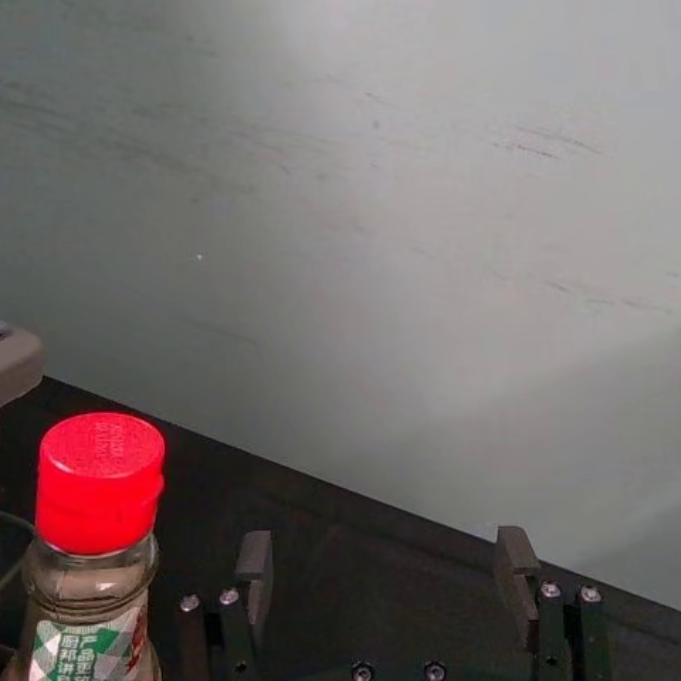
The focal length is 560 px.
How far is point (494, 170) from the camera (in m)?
0.589
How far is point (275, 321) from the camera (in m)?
0.708
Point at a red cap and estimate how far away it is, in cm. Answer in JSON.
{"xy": [101, 460], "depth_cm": 13.3}
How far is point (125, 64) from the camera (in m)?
0.645
